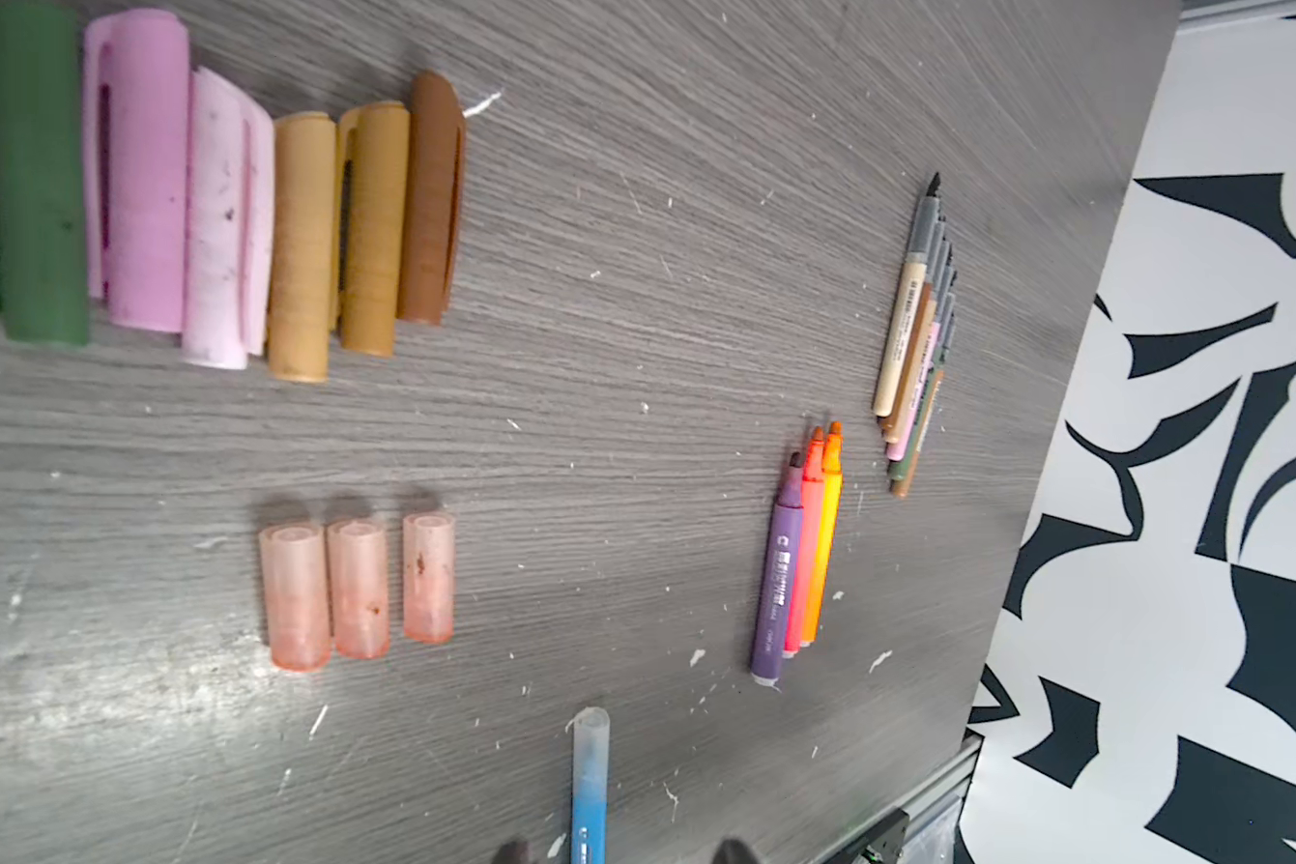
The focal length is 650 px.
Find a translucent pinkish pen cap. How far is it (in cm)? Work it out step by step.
Location: (424, 529)
Opposite edges: (428, 511), (428, 643)
Size in pixels = 643 - 511 = 132 px
Physical size: about 3.9 cm
Depth = focal length * physical size / size in pixels = 650 * 3.9 / 132 = 19.2 cm
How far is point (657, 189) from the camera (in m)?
0.234
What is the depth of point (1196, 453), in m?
0.623
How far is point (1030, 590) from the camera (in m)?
0.725
